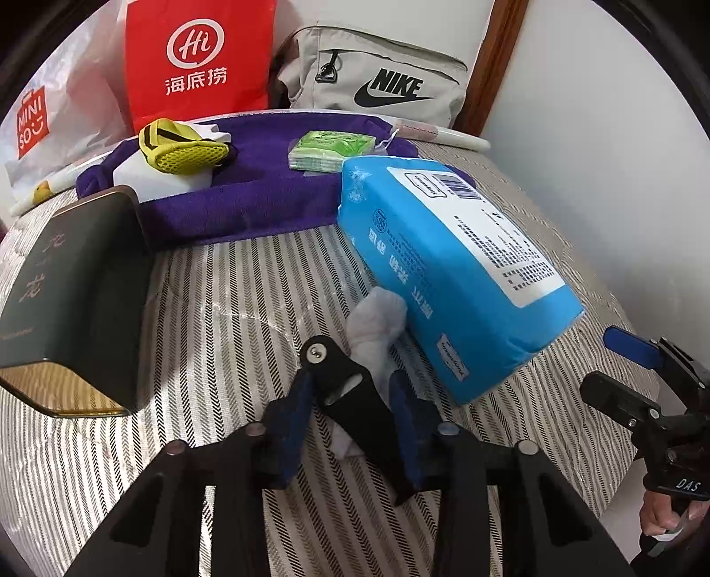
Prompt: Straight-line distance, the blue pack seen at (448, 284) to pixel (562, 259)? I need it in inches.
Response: About 10.9 in.

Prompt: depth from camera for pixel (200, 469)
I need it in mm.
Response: I'd estimate 62 mm.

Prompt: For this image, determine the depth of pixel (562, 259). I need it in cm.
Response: About 26.2 cm.

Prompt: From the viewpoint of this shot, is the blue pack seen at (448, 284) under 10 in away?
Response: Yes

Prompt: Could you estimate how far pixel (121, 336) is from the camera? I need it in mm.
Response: Roughly 99 mm from the viewpoint.

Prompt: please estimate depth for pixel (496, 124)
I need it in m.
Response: Pixel (496, 124) sits about 0.485 m away.

